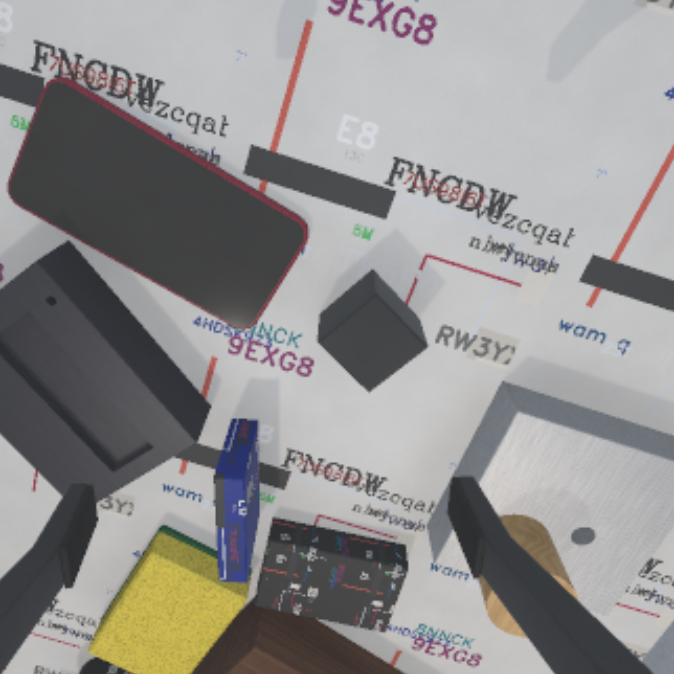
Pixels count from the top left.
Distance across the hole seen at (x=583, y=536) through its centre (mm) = 13
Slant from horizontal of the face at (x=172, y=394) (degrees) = 89
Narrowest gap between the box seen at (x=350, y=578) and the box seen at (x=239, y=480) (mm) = 9
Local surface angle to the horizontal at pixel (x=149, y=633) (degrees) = 0
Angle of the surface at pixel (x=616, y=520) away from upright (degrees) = 90
